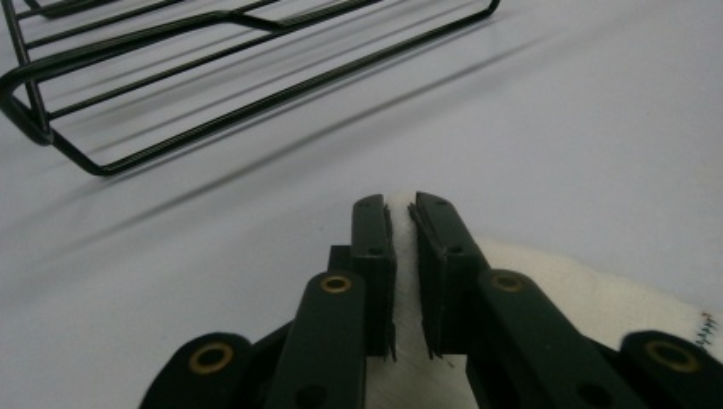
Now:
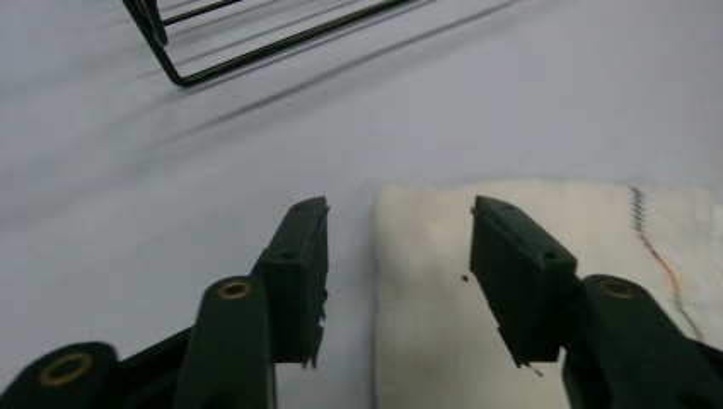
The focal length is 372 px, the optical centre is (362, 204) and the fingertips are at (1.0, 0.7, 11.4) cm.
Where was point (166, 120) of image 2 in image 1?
[78, 218]
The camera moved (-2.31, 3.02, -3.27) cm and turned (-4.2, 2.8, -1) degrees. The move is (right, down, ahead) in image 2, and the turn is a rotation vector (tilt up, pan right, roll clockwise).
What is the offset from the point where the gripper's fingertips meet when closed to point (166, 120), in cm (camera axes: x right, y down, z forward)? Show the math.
In image 1: (78, 218)
Lens distortion: small
Without the rotation = (78, 218) rotated by (4.2, -2.8, 1) degrees = (48, 185)
Parallax in x = 48 − 166 = -118 px
Pixels from centre = 48 − 362 = -314 px
Depth = (focal length × move right − pixels from centre × move ahead) / parallax = (372 × (-2.31) − (-314) × (-3.27)) / (-118) = (-859.32 − 1026.78) / (-118) = -1886.1 / (-118) = 16.0 cm
Right of the camera = (x − centre x) × depth / focal length = (166 − 362) × 16.0 / 372 = -8.4 cm
Down from the camera = (y − centre y) × depth / focal length = (120 − 204) × 16.0 / 372 = -3.6 cm
From the fingertips = (right, down, depth) − fingertips = (-8.4, -3.6, 16.0) − (1.0, 0.7, 11.4) = (-9.4, -4.3, 4.6) cm
Between the fingers? no
